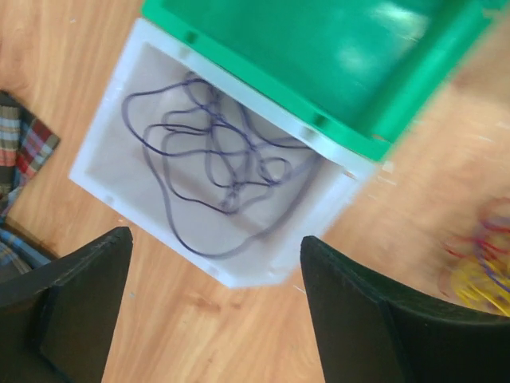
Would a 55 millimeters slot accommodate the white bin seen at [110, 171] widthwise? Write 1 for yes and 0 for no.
0

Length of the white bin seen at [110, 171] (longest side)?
About 178 millimeters.

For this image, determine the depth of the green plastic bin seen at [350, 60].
Close to 251 millimeters.

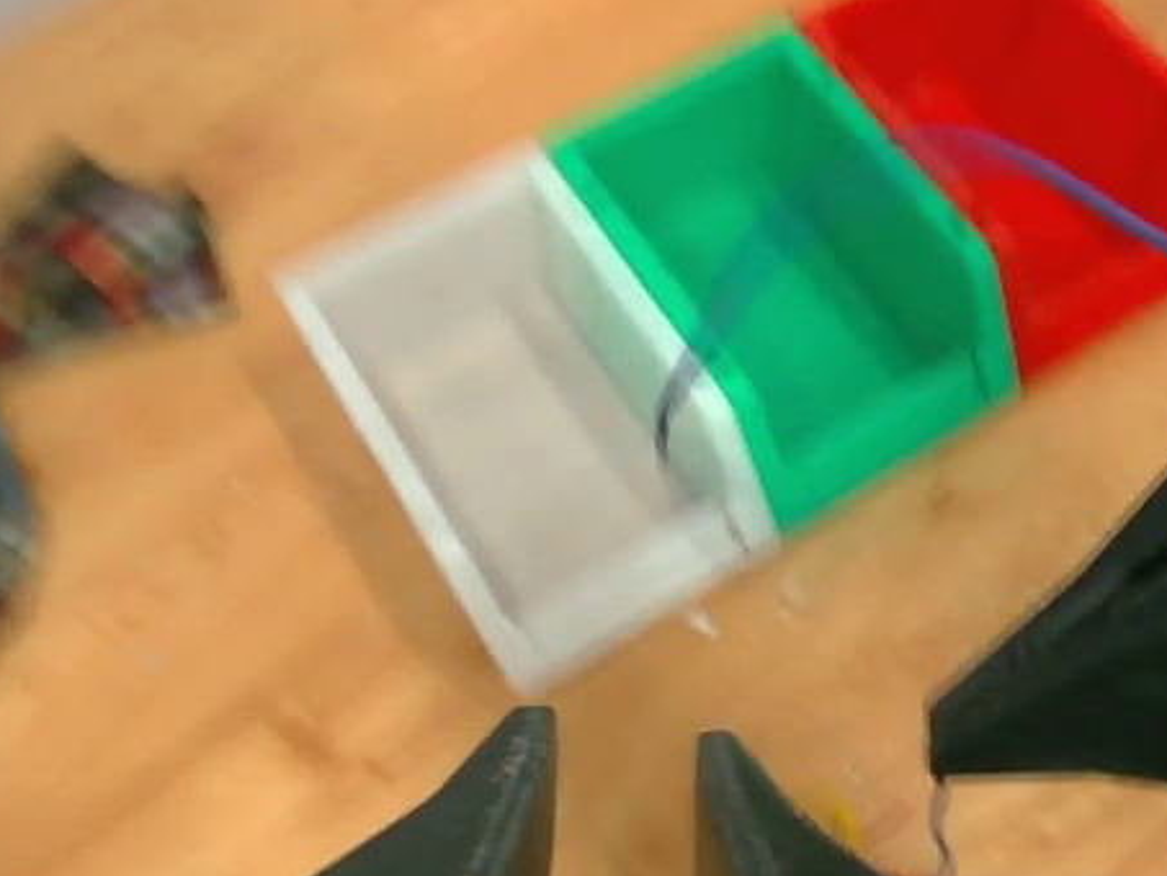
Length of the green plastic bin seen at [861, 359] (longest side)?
About 181 millimeters.

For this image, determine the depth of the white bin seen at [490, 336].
Close to 510 millimeters.

